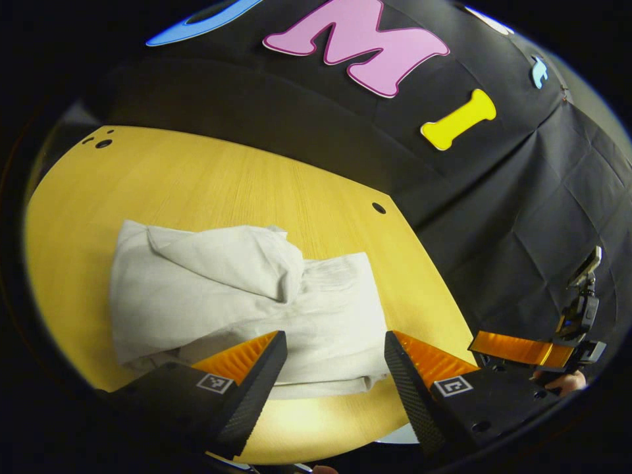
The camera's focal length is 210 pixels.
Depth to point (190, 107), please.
Maybe 14.4 inches.
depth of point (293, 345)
It's roughly 8.7 inches from the lens.
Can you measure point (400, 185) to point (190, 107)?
~29.8 inches
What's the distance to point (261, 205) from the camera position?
I'd estimate 16.4 inches.
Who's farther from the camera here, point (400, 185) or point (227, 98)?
Point (400, 185) is more distant.
